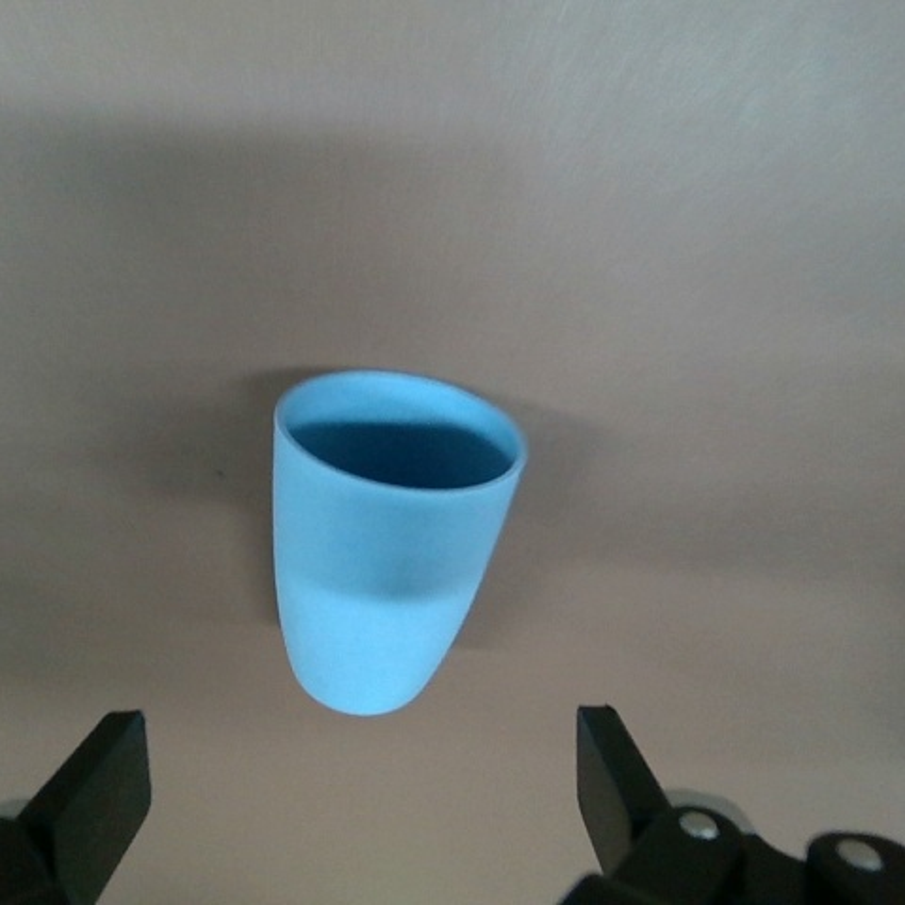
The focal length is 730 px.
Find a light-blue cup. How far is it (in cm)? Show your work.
Pixel: (396, 466)
Opposite edges: (399, 374), (399, 706)
Size in the image = 706 − 374 = 332 px
Real size ≈ 11.8 cm
Distance from the camera = focal length × real size / size in the image = 730 × 11.8 / 332 = 25.9 cm
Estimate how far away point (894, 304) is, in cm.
24.0
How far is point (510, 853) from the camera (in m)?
0.365
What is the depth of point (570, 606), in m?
0.298
